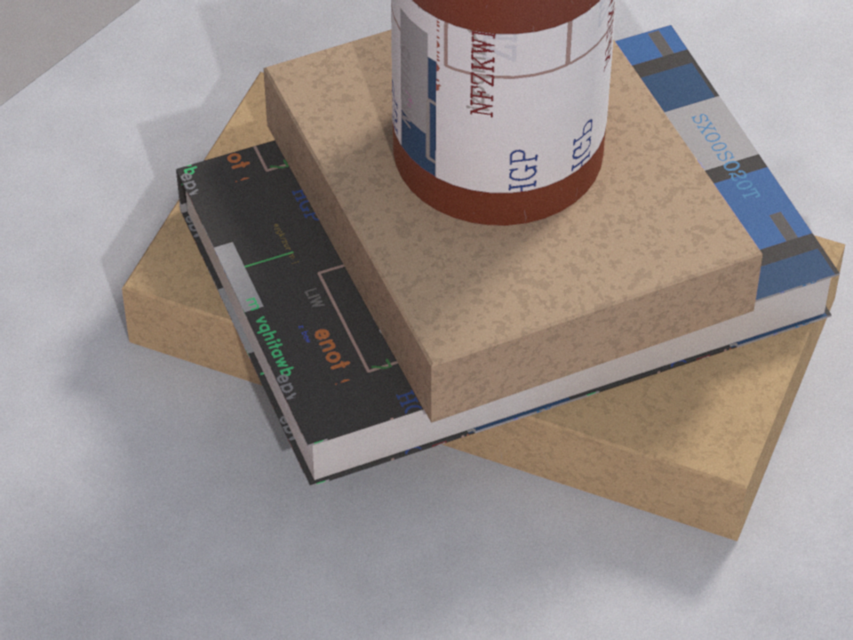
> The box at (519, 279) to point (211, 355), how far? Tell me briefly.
I get 0.125 m.
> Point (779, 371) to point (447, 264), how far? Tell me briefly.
I get 0.117 m.
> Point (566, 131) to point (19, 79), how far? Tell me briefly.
I get 1.383 m.
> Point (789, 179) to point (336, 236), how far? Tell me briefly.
I get 0.186 m.
